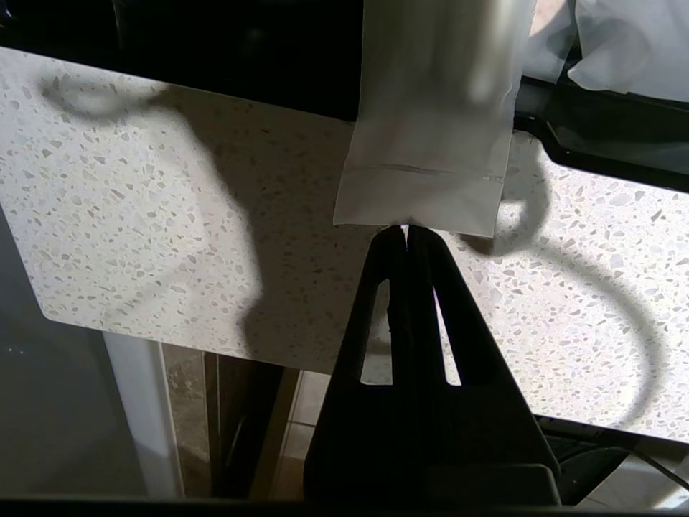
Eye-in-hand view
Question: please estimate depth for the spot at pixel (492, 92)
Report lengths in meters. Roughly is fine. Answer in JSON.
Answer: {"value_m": 0.11}

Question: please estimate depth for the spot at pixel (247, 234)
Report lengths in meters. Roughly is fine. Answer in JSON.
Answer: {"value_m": 0.20}

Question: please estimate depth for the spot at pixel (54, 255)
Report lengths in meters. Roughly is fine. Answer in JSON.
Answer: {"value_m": 0.22}

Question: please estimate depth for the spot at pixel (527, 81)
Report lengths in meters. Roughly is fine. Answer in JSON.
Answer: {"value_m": 0.12}

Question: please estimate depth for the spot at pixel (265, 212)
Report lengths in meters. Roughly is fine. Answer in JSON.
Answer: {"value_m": 0.19}

